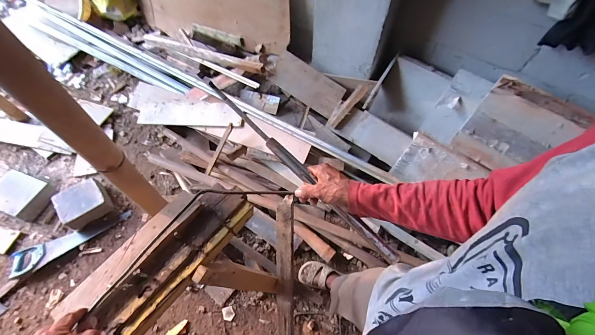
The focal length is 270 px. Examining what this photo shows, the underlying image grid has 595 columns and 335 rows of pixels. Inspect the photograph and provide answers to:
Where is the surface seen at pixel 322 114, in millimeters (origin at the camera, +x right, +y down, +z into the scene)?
(150, -316, 1622)

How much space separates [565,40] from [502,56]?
0.244 m

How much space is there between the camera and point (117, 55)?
2020 mm

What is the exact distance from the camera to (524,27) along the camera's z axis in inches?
42.76

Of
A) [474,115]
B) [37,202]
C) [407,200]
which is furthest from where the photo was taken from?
[37,202]

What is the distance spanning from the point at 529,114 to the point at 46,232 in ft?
7.982

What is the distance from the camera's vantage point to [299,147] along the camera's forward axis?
143.1cm

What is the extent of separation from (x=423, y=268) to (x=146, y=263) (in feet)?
1.754

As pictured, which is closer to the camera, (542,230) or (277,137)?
(542,230)

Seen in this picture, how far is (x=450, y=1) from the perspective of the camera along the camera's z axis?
1109mm

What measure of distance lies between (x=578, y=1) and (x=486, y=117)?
0.447 metres

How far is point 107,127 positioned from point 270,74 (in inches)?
46.80

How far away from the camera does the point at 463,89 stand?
51.00 inches

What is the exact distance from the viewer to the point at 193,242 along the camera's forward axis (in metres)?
0.599

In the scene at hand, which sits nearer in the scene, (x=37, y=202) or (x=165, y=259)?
(x=165, y=259)

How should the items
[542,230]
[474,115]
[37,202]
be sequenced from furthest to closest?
[37,202] > [474,115] > [542,230]

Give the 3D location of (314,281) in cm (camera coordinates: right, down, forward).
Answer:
(8.1, 54.9, 132.7)

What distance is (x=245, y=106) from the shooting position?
4.893 ft

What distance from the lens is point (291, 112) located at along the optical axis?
1.719 metres

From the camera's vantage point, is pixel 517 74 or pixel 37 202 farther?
pixel 37 202

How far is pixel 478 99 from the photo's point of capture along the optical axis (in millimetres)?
1284

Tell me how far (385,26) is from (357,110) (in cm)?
42.7

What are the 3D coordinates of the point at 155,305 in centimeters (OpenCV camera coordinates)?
(-28.3, 27.3, 54.5)
